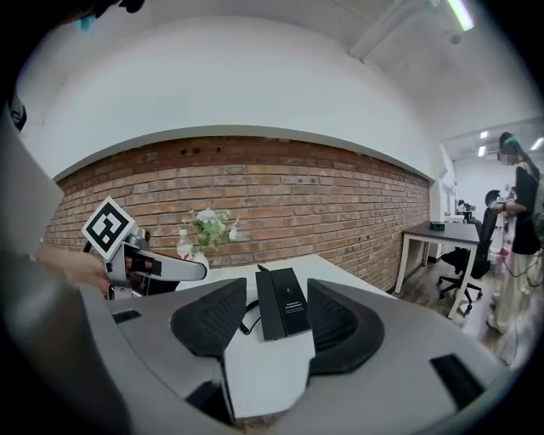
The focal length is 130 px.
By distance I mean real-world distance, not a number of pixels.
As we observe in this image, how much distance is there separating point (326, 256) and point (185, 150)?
1.062 m

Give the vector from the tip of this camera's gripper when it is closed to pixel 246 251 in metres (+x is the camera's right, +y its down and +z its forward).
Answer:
(-0.130, 0.134, 0.567)

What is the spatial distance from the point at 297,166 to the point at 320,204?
0.895 ft

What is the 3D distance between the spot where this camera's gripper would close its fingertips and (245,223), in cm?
57.7

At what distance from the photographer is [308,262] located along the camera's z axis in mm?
671

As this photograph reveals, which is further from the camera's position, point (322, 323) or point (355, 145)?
point (355, 145)

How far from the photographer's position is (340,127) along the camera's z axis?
2.066 ft

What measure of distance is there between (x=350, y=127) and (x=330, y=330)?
986mm

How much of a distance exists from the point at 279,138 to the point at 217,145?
35.7 centimetres

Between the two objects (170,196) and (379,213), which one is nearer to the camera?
(170,196)

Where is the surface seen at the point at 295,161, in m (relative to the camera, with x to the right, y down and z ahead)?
(0.138, -0.325, 0.722)

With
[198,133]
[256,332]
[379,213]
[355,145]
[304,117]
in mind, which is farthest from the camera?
[379,213]

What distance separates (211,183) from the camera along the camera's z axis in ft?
2.031

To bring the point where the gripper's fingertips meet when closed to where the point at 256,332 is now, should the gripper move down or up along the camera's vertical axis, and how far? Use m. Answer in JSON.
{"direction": "down", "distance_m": 0.236}

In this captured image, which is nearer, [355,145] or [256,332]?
[256,332]

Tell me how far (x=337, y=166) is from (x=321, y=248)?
1.862ft

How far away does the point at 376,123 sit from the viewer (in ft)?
2.361

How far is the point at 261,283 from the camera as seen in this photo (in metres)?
0.343

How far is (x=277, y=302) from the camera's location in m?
0.292

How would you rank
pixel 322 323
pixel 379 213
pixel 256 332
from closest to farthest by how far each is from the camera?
pixel 322 323 → pixel 256 332 → pixel 379 213

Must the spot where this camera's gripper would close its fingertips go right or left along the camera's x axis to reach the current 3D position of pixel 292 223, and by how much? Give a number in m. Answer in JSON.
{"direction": "right", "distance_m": 0.126}

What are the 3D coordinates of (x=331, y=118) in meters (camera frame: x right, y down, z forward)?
(0.349, -0.582, 0.612)

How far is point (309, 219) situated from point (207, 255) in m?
0.613

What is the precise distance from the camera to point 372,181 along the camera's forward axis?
2.927ft

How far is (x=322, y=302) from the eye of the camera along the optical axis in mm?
74

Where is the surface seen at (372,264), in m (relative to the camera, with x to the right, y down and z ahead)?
(0.898, 0.431, 0.936)

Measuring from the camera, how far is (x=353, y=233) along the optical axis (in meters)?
0.849
